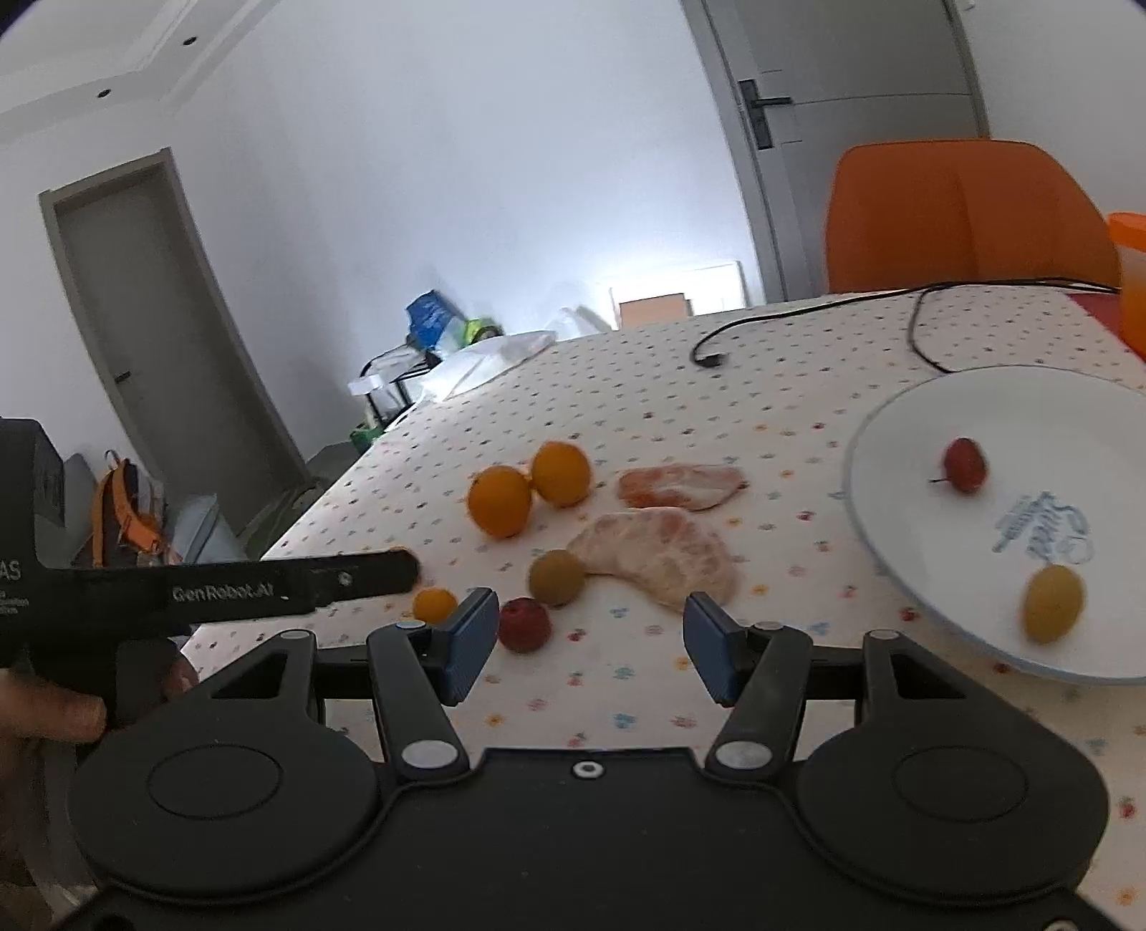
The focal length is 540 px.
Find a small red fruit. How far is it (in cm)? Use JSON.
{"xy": [523, 628], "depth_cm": 22.6}
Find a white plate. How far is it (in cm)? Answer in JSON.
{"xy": [980, 557], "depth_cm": 17.8}
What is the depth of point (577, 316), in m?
1.763
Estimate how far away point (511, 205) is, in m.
1.722
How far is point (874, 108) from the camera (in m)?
1.165
